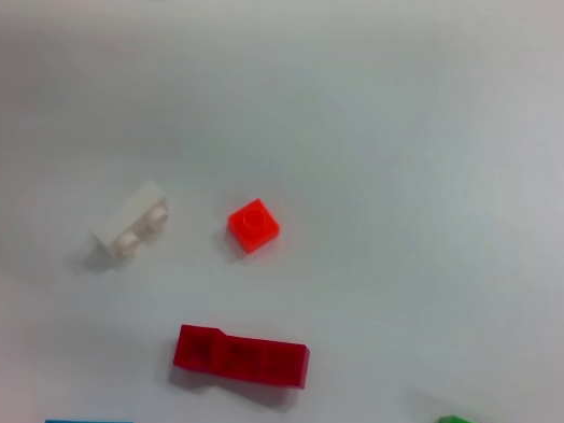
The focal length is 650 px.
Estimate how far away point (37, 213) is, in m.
0.274
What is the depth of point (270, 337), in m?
0.257
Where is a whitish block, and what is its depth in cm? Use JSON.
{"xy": [130, 219], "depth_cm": 25.6}
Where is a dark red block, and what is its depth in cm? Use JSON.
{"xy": [241, 356], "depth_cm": 24.6}
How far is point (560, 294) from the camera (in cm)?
26.3
